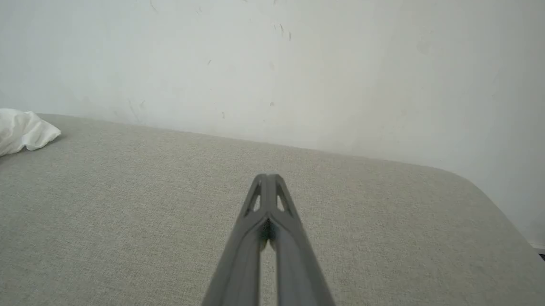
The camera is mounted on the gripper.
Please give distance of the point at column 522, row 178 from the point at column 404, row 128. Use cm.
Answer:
32.4 cm.
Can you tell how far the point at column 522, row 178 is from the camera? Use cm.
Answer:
54.2 cm.
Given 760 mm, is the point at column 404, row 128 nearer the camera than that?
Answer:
Yes.
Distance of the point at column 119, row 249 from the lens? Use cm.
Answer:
24.3 cm.
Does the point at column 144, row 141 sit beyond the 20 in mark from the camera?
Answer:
No.
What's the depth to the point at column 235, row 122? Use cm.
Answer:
59.5 cm.
